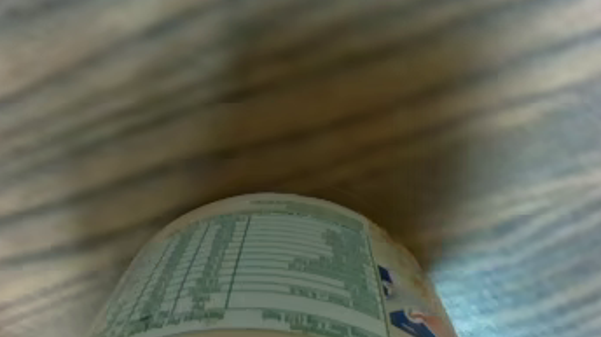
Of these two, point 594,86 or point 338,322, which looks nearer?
point 338,322

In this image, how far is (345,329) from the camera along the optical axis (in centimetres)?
7.2

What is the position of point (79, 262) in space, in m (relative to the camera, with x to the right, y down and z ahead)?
(-0.046, 0.020, 0.115)

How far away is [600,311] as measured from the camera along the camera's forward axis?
11.6 centimetres

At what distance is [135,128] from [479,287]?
0.075 metres

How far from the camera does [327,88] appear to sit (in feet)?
0.342

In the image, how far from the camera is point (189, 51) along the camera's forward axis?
10.3cm

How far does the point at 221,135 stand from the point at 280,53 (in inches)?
0.74

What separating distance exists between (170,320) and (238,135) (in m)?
0.043

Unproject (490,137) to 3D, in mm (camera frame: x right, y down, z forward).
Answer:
(35, -6, 106)

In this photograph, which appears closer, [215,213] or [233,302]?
[233,302]

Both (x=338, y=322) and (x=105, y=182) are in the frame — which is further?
(x=105, y=182)

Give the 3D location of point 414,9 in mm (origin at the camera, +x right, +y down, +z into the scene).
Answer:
(20, -27, 100)

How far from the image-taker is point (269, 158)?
10.8cm

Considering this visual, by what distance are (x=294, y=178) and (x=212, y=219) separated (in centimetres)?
1.8

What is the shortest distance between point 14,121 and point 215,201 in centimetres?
4.2

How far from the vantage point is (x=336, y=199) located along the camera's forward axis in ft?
0.362

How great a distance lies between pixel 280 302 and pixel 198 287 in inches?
0.50

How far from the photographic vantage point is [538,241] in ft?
0.368

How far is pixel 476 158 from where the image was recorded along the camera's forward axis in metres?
0.108

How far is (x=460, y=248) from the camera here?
0.113 metres
